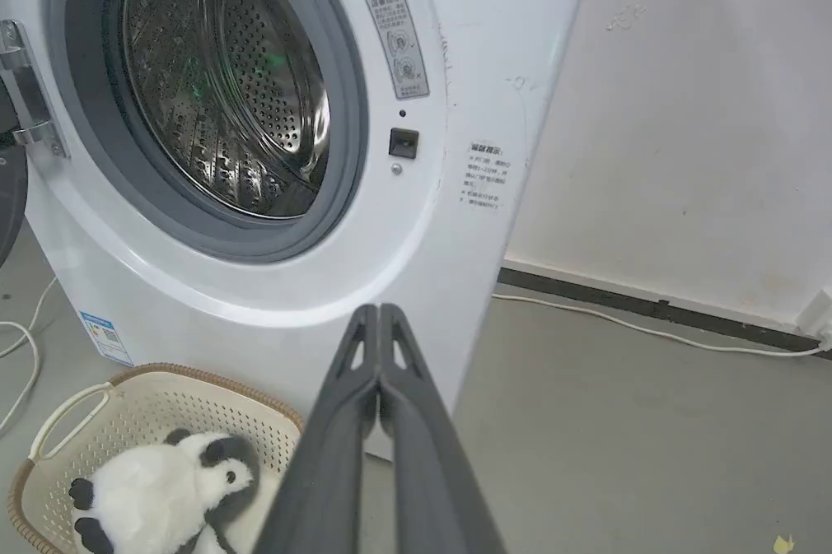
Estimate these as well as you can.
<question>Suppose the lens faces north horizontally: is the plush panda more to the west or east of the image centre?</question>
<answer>west</answer>
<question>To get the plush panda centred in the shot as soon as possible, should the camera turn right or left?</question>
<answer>left</answer>
